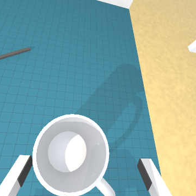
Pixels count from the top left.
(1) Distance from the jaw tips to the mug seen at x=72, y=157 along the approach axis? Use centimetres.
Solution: 5.2 cm
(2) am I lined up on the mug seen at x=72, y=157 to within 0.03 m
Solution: No
